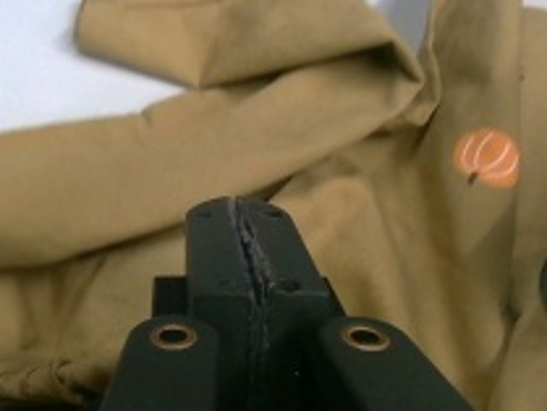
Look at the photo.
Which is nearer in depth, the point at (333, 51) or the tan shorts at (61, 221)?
the tan shorts at (61, 221)

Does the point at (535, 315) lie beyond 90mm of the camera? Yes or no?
yes

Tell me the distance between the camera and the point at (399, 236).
234mm

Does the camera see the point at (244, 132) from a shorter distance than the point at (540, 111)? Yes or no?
yes

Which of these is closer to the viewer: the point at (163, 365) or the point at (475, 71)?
the point at (163, 365)

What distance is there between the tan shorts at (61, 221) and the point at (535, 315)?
163mm

